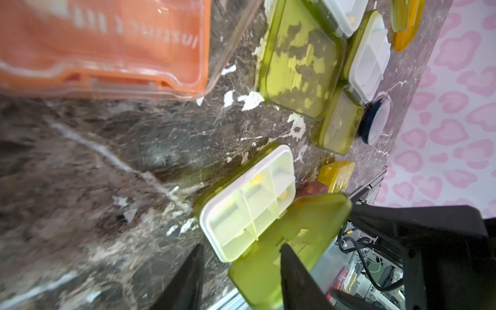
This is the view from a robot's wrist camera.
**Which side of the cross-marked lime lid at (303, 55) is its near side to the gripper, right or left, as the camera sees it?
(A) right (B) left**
(B) left

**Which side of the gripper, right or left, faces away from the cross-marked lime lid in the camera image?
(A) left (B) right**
(A) left

